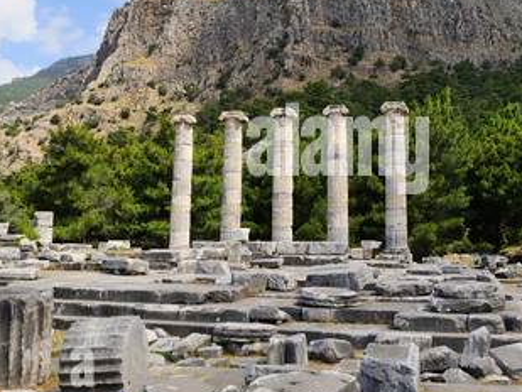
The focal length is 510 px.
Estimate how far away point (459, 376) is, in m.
5.211
